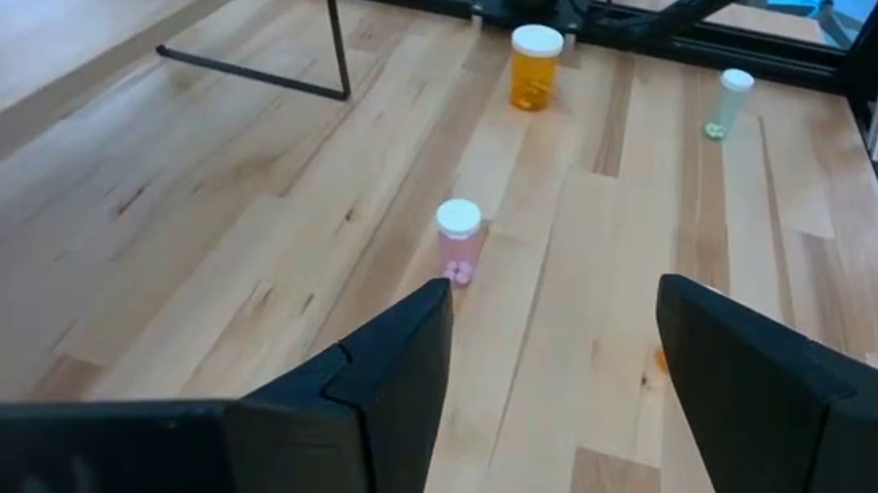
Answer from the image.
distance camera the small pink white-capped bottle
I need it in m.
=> 0.311 metres
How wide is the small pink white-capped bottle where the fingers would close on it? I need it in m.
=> 0.025 metres
